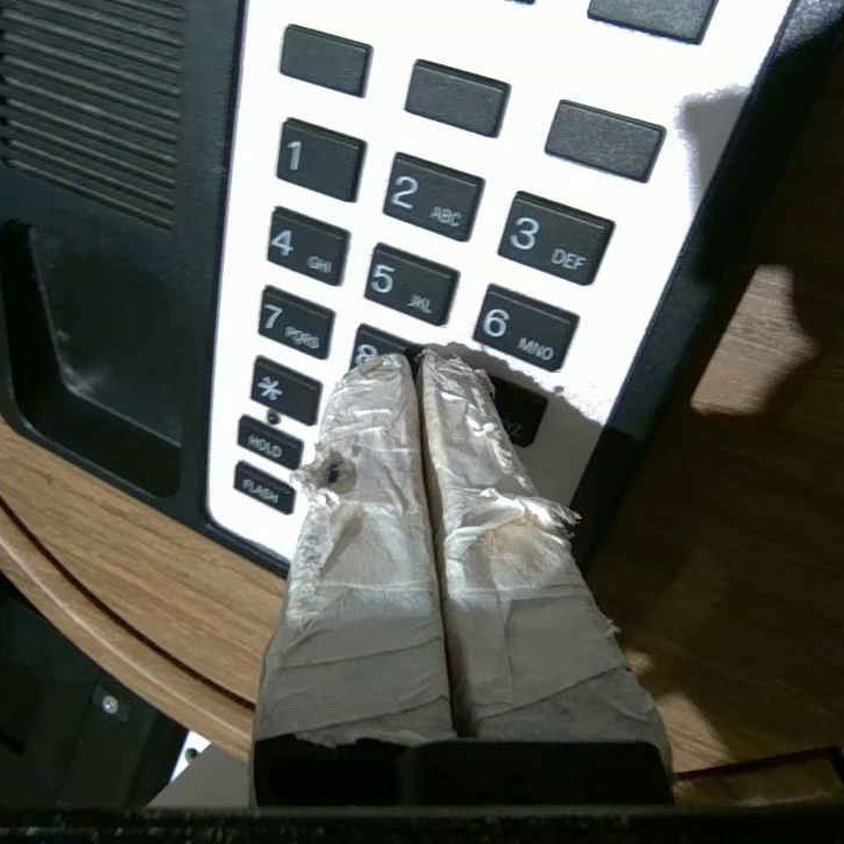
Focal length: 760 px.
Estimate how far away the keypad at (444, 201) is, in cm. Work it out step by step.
Physical size: about 1.5 cm
Edges: (389, 183), (475, 211)
Size in pixels = sqrt((475 - 389)^2 + (211 - 183)^2) = 90 px
Depth = focal length * physical size / size in pixels = 760 * 1.5 / 90 = 12.7 cm
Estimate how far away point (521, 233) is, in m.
0.115
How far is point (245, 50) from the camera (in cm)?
12.7
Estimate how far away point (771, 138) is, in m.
0.097
